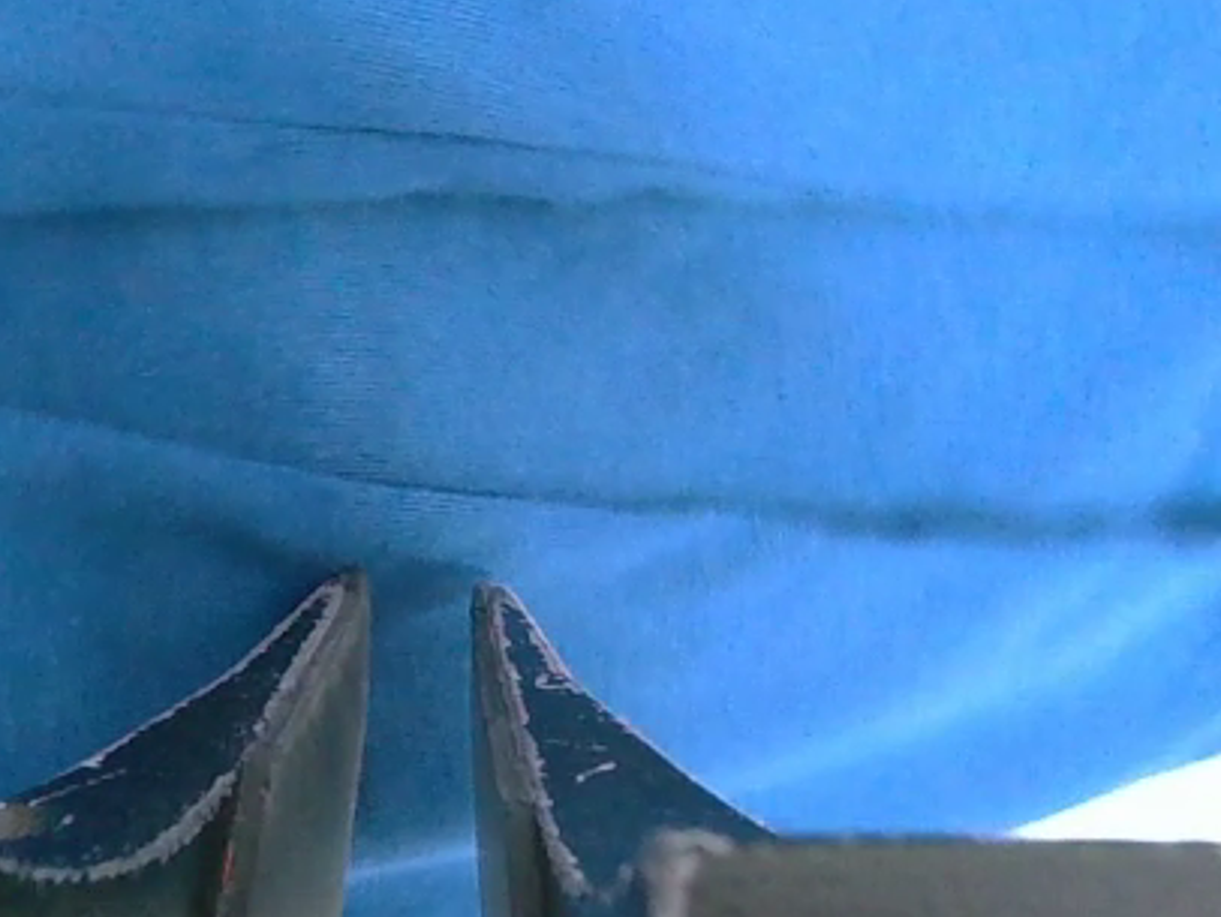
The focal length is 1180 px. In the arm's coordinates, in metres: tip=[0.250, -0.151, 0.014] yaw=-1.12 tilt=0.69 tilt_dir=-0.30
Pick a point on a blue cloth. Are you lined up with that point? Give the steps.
Blue cloth: pixel (786, 205)
Where the gripper would land if lowered straight down: (359, 555)
Offset right in the image ≈ 0.069 m
Offset up in the image ≈ 0.042 m
Image right, in the arm's axes = (cos(yaw), sin(yaw)) = (cos(-1.12), sin(-1.12)) = (0.436, -0.900)
Image up, in the arm's axes = (-sin(yaw), cos(yaw)) = (0.900, 0.436)
Move = offset right × image right + offset up × image up = 0.069 × (0.436, -0.900) + 0.042 × (0.900, 0.436) = (0.068, -0.044) m
New position = tip + move = (0.250, -0.151) + (0.068, -0.044) = (0.318, -0.195) m
Length of the move = √(0.068² + (-0.044)²) = 0.081 m
Lined up (within 0.02 m)? 0.081 ≥ 0.02, so no
